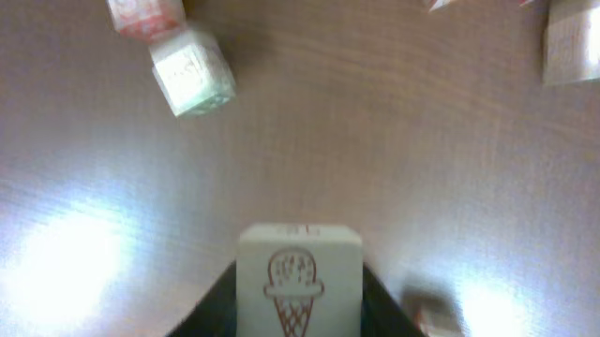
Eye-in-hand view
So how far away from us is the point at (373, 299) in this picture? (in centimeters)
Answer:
7.0 cm
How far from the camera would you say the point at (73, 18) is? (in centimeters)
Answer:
20.3 cm
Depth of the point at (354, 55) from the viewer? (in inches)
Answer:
7.1 in
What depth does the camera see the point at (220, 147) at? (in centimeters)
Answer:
20.3 cm
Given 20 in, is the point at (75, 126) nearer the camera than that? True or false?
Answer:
True
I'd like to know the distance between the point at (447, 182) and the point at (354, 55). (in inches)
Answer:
3.7 in
